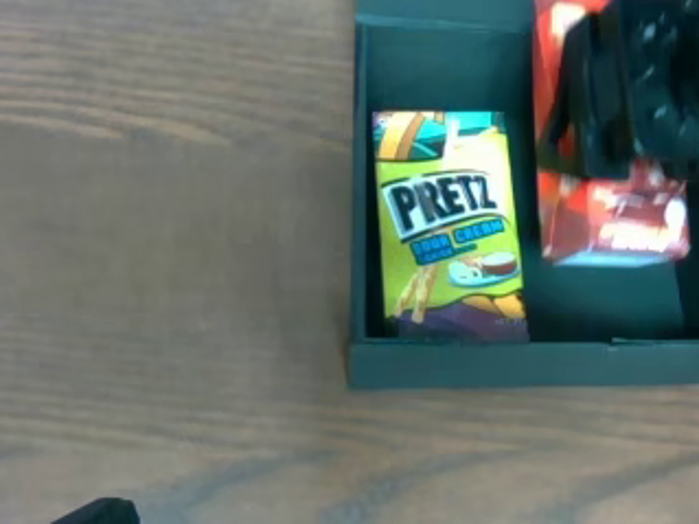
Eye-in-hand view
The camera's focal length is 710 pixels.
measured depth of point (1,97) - 18 inches
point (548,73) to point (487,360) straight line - 6 inches
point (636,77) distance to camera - 10 inches
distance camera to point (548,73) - 13 inches
